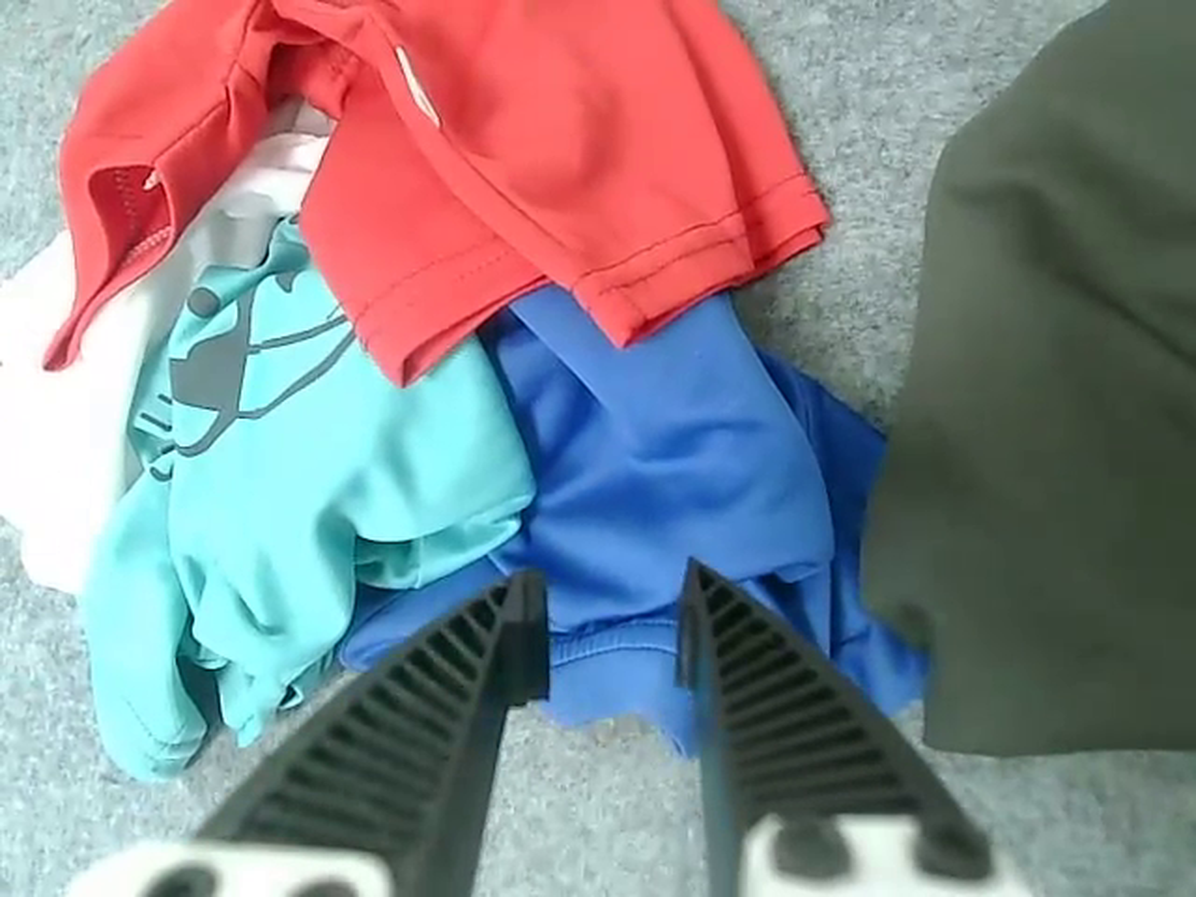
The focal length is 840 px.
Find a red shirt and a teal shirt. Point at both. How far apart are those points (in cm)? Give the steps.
Red shirt: pixel (583, 144), depth ≈ 23.0 cm
Teal shirt: pixel (301, 477), depth ≈ 23.1 cm
Offset in the image plane ≈ 11.9 cm
Depth offset = 23.1 - 23.0 = 0.1 cm
Straight-line distance = √(offset in the image plane² + depth offset²) = √(11.9² + 0.1²) = 11.9 cm
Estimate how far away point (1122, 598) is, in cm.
21.5
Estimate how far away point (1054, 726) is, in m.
0.221
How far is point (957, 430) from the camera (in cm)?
24.1
